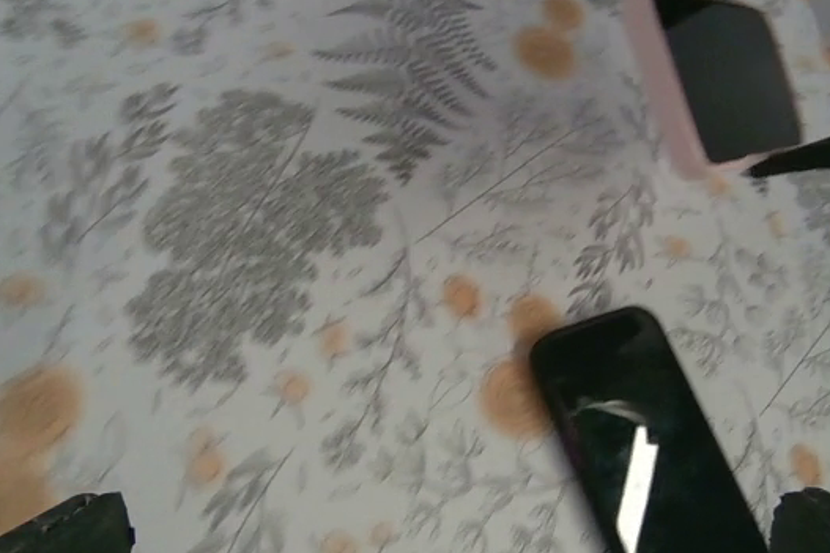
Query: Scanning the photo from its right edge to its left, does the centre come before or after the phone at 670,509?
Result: after
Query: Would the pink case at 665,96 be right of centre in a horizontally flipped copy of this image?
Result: no
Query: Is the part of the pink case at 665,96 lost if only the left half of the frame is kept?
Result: yes
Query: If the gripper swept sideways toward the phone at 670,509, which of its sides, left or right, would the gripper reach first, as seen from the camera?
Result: left
